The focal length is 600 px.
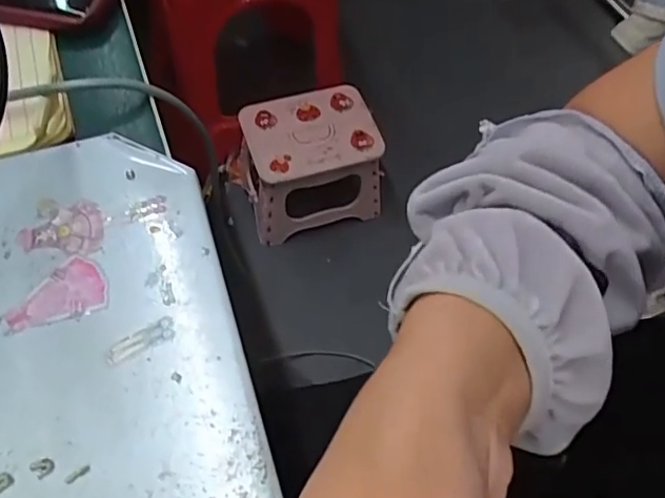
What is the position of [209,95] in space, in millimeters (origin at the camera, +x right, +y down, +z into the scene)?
(-213, -267, 1046)

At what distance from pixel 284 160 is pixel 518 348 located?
822mm

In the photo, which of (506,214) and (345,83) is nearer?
(506,214)

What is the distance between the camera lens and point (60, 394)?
24.4cm

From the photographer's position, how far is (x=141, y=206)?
0.952 feet

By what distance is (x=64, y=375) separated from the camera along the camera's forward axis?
0.814 feet

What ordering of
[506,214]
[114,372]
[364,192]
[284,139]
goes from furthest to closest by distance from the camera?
[364,192], [284,139], [114,372], [506,214]

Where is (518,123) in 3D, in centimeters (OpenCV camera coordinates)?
(9.1, -6.2, 29.7)

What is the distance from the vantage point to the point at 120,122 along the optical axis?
416 mm

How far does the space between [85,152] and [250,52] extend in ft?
3.595

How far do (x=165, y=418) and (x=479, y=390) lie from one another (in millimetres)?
127

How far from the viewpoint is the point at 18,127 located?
32.1 centimetres

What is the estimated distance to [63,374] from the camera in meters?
0.248

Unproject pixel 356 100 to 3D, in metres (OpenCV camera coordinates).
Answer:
(0.041, -0.258, 1.049)

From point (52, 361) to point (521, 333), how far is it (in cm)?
18.7

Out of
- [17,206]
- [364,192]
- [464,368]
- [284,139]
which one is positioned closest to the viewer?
[464,368]

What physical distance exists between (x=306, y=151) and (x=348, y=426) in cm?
85.6

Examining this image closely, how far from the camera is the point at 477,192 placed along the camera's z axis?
0.843 ft

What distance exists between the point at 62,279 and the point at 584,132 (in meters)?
0.240

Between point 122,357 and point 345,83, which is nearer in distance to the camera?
point 122,357

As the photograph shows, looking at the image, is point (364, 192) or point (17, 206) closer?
point (17, 206)

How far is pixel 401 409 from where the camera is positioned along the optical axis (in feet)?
0.570

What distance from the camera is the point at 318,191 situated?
105.6cm
